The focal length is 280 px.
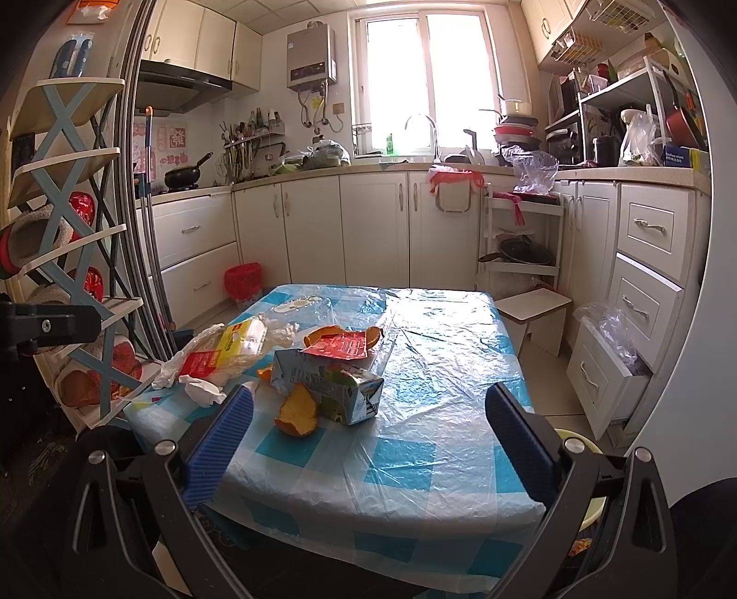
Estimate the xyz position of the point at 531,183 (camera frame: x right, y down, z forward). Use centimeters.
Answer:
(71.2, -54.7, 100.3)

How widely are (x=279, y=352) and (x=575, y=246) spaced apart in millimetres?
1156

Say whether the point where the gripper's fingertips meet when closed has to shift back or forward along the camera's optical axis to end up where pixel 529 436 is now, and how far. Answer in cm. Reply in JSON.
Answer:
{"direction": "back", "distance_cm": 5.8}

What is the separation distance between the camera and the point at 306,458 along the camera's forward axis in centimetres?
23.2

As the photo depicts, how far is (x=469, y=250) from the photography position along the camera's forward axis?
4.555 ft

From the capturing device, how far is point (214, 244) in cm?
150.6

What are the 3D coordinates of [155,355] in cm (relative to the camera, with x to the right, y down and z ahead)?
(-65.9, 14.3, 68.3)

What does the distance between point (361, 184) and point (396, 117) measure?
0.822 meters

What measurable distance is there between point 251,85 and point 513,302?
7.859 ft

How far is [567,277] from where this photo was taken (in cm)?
99.7

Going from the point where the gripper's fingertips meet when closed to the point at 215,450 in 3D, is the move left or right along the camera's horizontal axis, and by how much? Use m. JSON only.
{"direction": "left", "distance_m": 0.051}

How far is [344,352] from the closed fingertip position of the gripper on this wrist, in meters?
0.181

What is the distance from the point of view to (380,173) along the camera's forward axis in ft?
4.446

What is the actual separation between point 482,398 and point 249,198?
1.743 meters

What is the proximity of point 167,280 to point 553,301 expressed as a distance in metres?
1.767

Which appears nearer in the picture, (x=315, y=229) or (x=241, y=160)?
(x=315, y=229)

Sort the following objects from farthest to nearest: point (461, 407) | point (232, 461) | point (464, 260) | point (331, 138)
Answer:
1. point (331, 138)
2. point (464, 260)
3. point (461, 407)
4. point (232, 461)

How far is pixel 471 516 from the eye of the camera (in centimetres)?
16.2

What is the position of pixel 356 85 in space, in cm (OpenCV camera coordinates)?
(-9.3, -167.5, 164.5)

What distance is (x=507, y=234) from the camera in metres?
1.222

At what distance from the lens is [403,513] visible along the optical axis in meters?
0.175

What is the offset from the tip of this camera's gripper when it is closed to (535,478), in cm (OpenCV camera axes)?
(4.9, 1.4, -6.7)

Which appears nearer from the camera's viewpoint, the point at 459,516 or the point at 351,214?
the point at 459,516

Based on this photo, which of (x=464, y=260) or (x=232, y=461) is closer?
(x=232, y=461)

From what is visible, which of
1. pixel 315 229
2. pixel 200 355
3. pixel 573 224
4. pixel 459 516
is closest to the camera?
pixel 459 516

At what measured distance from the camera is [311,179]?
1.450 meters

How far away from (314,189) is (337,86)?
99.4 centimetres
